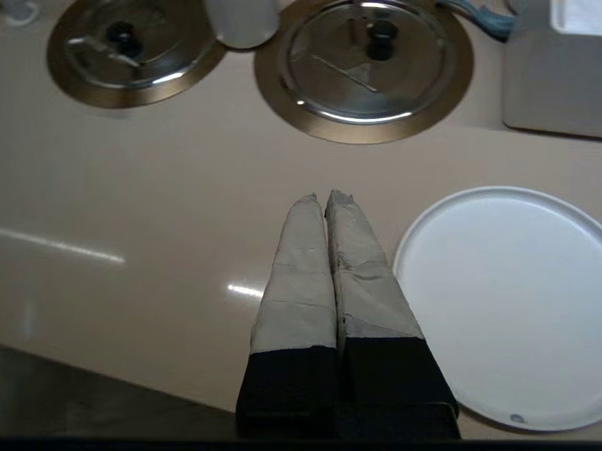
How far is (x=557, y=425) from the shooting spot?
0.397m

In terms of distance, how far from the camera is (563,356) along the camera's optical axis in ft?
1.394

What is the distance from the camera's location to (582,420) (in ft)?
1.304

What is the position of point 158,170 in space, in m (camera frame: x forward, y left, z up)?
(0.564, 0.200, 0.077)

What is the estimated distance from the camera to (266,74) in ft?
2.012

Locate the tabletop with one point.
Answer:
(73,207)

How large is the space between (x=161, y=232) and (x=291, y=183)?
18.1 centimetres

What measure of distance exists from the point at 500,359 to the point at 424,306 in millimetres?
91

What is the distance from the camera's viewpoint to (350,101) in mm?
580

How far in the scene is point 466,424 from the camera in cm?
40.5

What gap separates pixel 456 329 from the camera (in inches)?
17.60

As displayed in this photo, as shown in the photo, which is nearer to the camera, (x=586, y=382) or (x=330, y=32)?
(x=586, y=382)

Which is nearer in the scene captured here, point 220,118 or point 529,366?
point 529,366

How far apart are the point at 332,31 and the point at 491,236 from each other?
0.385 meters

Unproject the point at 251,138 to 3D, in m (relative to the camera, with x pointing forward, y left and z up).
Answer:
(0.581, 0.072, 0.125)

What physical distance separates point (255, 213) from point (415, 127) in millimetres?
249

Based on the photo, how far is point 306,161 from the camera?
55.9cm
